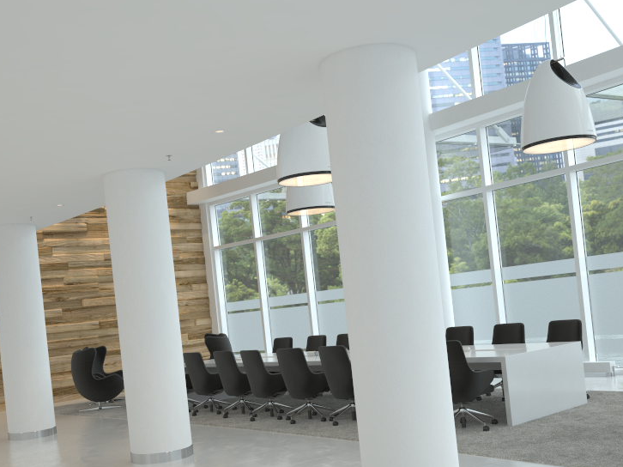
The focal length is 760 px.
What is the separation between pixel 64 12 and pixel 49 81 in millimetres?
1128

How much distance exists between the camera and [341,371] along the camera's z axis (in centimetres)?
901

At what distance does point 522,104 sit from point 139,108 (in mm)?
7879

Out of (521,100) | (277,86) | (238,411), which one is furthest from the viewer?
(521,100)

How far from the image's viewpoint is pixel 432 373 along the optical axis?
16.0ft

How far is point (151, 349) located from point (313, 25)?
4.42 meters

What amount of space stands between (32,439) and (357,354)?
24.2 ft

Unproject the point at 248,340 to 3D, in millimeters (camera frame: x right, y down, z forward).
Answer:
(-1513, 2562, 18085)

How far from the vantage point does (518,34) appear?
1271cm

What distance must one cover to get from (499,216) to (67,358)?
9.59 meters

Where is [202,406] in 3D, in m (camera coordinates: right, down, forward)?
(-1.66, 2.63, 11.37)

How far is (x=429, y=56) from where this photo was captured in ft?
17.8

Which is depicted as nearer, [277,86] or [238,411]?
[277,86]

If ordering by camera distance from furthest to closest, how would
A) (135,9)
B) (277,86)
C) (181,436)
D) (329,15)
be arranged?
(181,436) > (277,86) > (329,15) > (135,9)

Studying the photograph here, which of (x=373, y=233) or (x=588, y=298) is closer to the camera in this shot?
(x=373, y=233)

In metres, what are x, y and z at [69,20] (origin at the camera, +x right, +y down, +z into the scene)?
(-1.29, -1.13, 4.16)

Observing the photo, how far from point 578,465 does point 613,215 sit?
6465 millimetres

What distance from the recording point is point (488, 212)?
1298cm

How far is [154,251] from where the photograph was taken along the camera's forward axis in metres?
8.05

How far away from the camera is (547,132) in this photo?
904cm

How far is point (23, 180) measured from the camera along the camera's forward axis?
8101mm

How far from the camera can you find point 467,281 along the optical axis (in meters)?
13.5

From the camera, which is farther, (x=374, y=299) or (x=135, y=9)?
(x=374, y=299)
